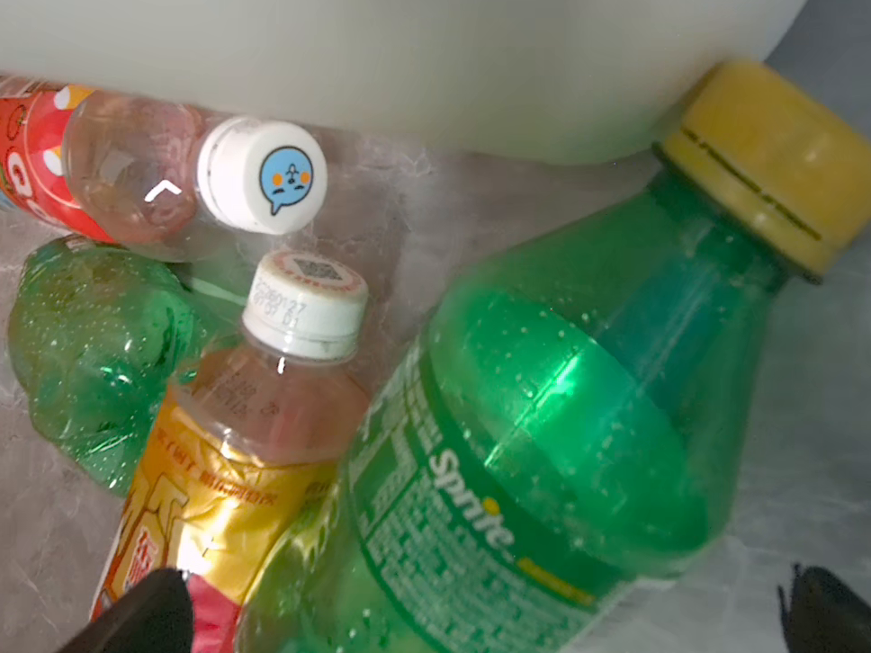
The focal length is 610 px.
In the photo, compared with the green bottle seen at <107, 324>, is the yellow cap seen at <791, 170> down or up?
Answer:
up
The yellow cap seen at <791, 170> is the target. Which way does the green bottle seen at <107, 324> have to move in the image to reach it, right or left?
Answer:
right
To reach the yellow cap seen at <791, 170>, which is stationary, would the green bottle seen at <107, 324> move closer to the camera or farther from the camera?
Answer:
closer
